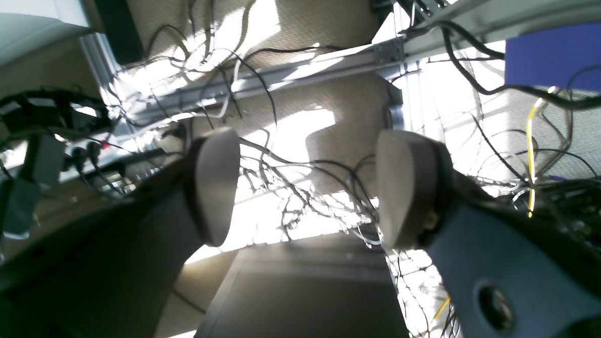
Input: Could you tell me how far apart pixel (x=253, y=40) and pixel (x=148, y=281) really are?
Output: Best guess: 0.432 m.
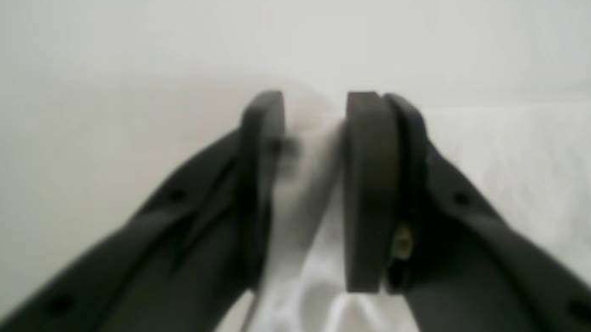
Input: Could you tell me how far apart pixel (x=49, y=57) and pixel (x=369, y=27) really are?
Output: Best guess: 0.087 m.
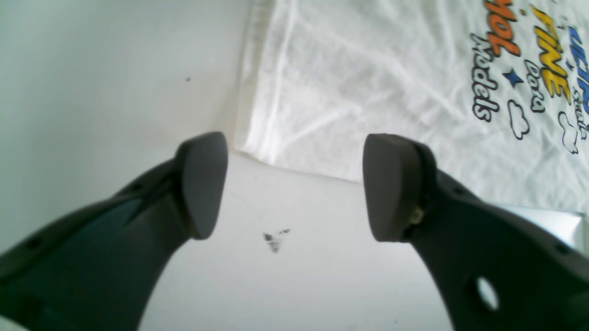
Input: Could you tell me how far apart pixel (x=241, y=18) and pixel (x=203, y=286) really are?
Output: Best guess: 0.190 m.
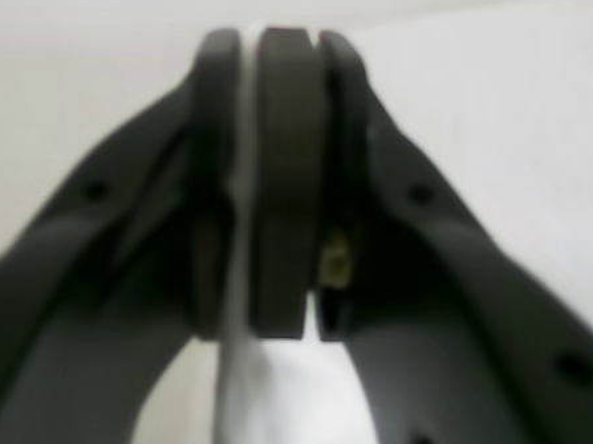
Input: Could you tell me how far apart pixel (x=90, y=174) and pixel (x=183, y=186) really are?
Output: Best guess: 0.012 m.
